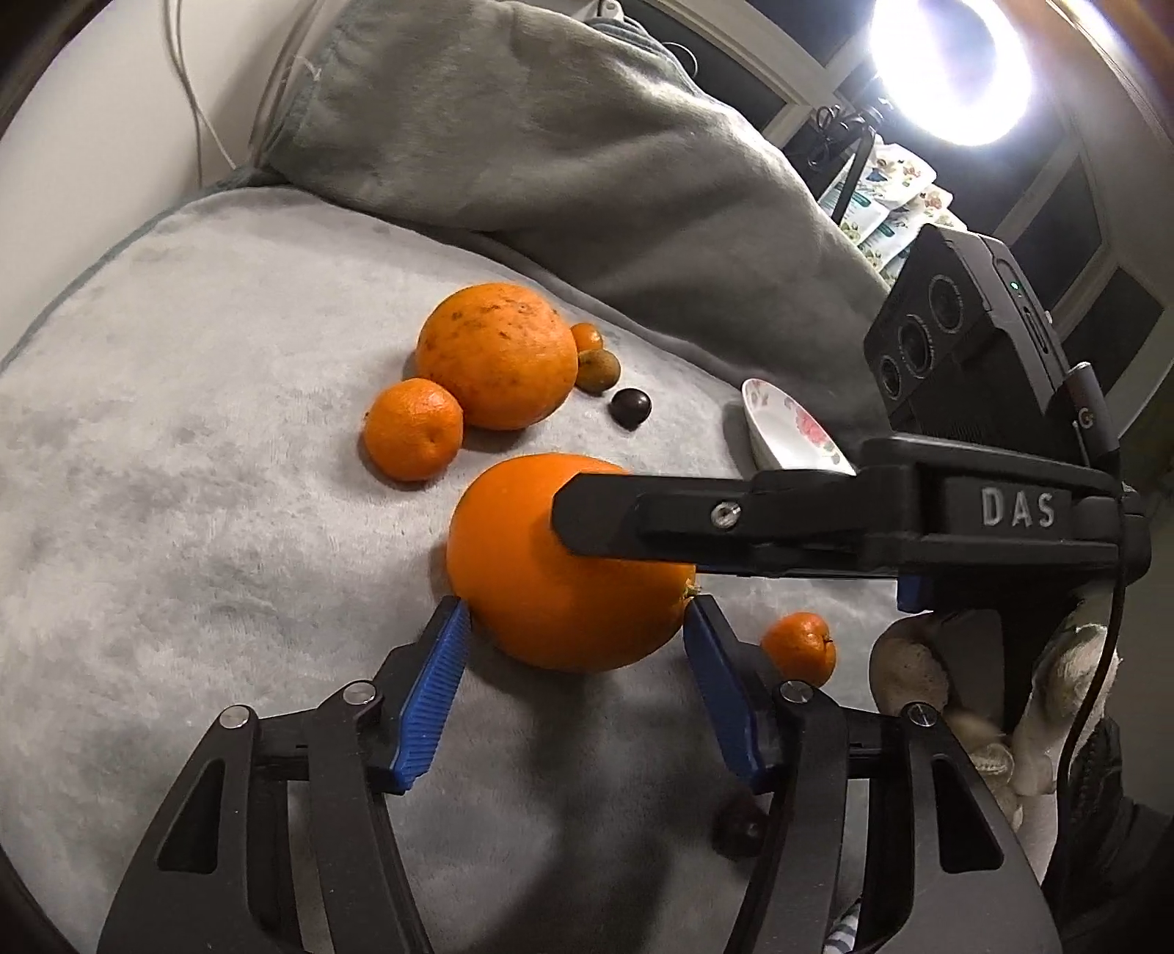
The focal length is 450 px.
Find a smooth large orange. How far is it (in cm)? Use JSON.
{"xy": [564, 610], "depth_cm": 10.5}
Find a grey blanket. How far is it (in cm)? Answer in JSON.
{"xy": [527, 127], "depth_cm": 23.4}
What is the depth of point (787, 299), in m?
0.35
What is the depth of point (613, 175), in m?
0.26
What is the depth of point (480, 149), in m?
0.24
